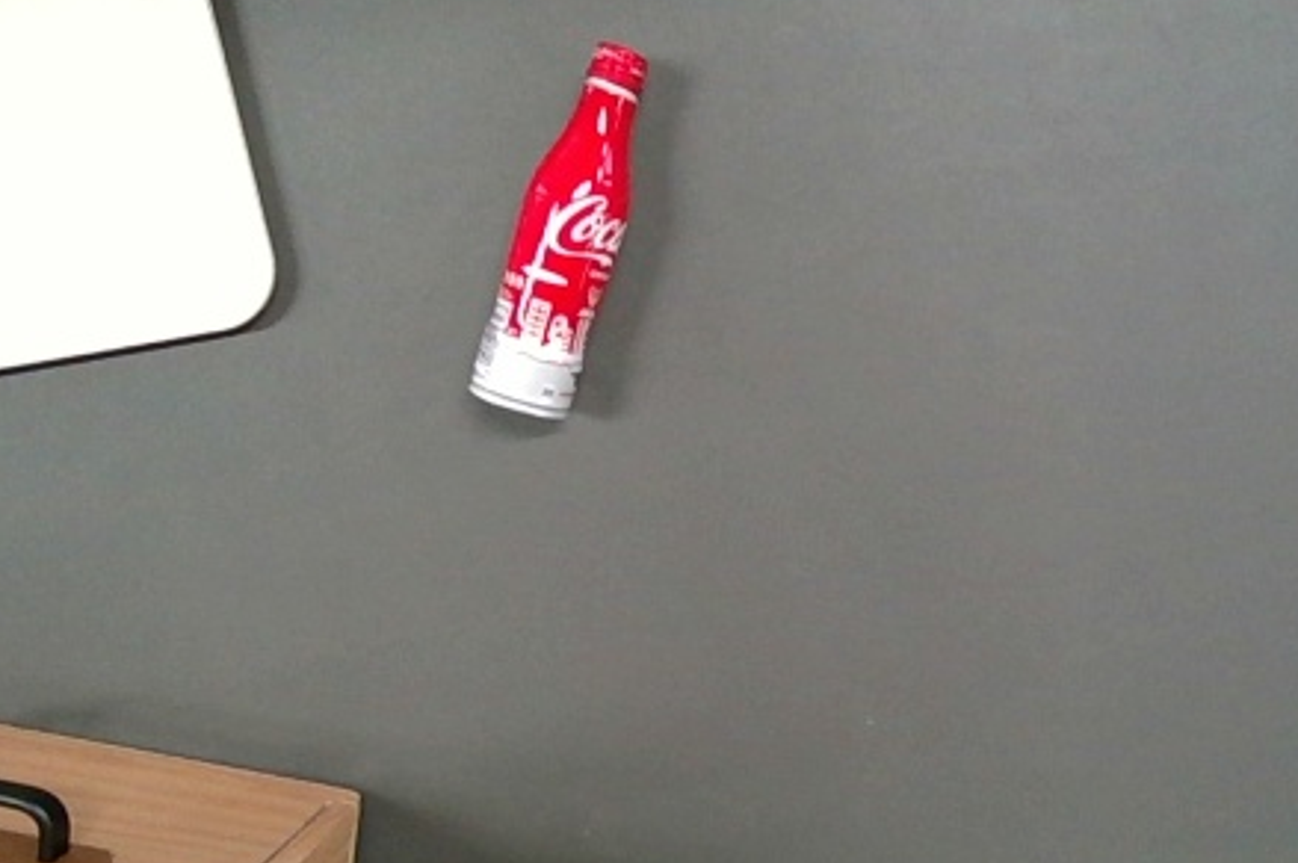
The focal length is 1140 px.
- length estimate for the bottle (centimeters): 18.8
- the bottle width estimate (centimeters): 5.2
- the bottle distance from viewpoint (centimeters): 55.7
